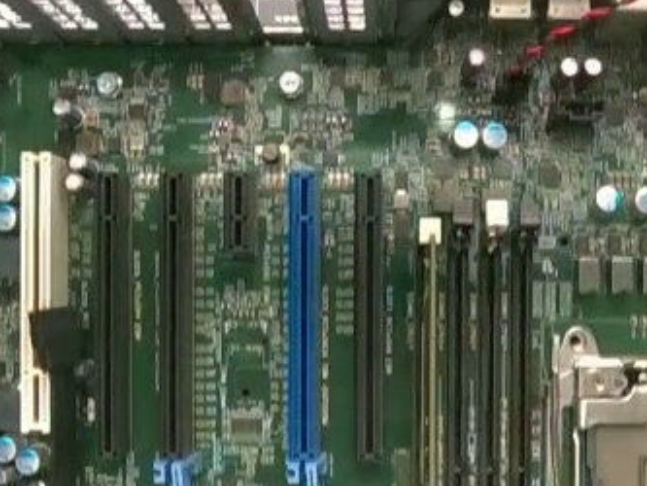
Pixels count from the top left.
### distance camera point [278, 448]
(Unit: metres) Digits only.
0.24

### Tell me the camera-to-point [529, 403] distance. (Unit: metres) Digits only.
0.24

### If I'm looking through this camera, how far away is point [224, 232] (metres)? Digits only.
0.24

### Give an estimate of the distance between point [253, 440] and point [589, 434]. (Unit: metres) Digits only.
0.11

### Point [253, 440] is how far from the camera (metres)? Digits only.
0.25

